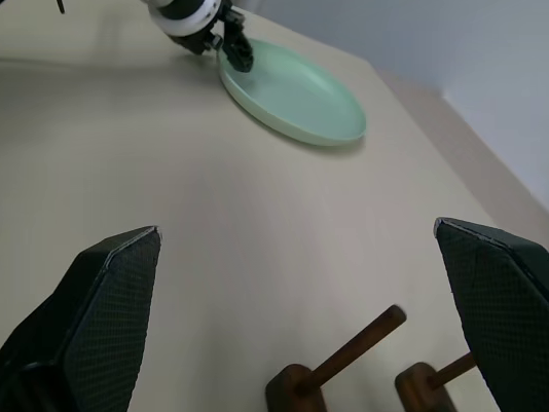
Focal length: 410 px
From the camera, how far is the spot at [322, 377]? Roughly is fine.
8 inches

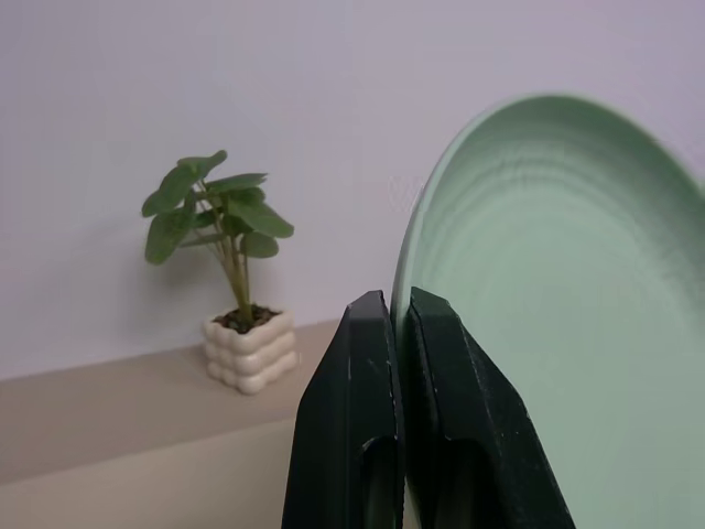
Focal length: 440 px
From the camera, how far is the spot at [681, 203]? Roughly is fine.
7 inches

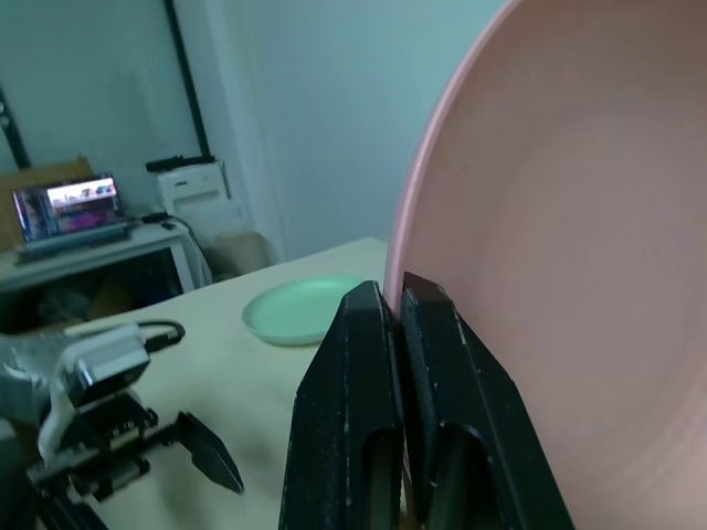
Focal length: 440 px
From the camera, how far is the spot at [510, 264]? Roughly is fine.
5 inches

